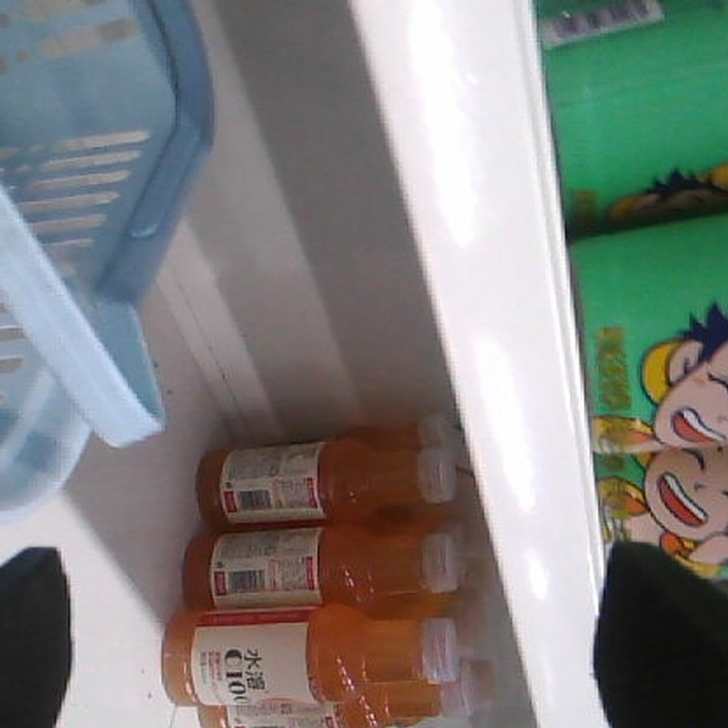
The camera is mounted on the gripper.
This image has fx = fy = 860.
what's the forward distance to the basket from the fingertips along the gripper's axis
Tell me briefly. 11 inches along the approach axis.
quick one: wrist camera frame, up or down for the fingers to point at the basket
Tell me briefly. Needs to go up.
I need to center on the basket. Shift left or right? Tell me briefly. Left.
